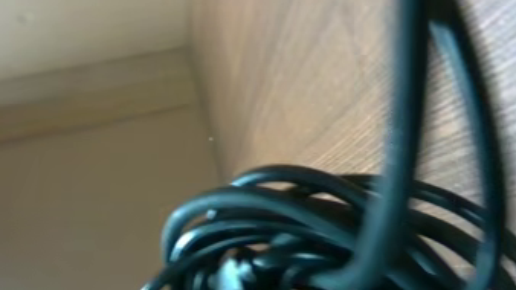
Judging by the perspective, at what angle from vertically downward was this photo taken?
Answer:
77°
